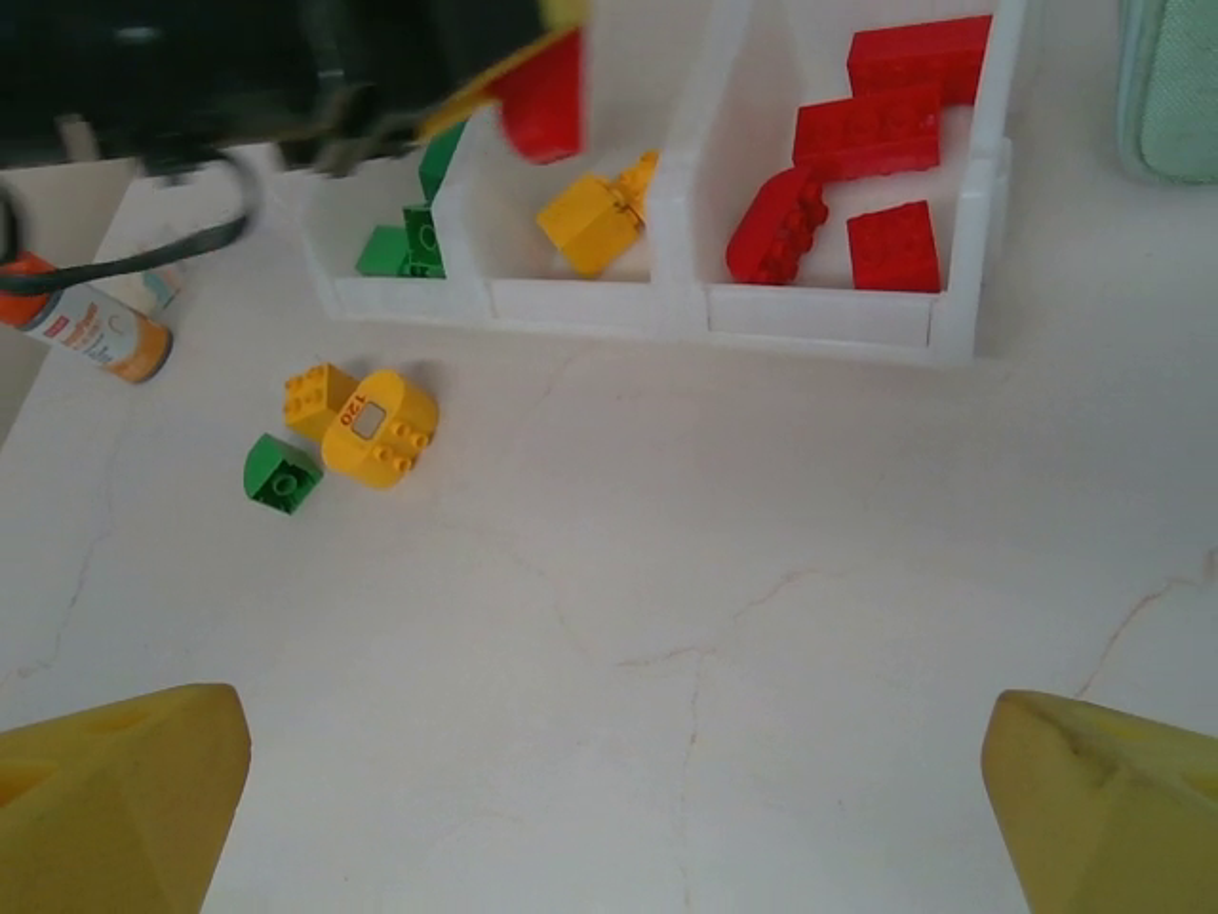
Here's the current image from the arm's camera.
Suppose someone pokes the small green brick at (280, 475) so it slides right in the picture; does it go away from the centre or toward the centre of the frame?
(A) toward the centre
(B) away from the centre
=> A
If this photo were flipped vertically, top to bottom, would the small green brick at (280, 475) be on the left or right side of the orange-capped bottle at (86, 322)?
(A) right
(B) left
=> A
A curtain drawn across the picture starting from the left side would cover which first, the yellow lego at (387, 423) or the orange-capped bottle at (86, 322)?
(A) the yellow lego
(B) the orange-capped bottle
=> B
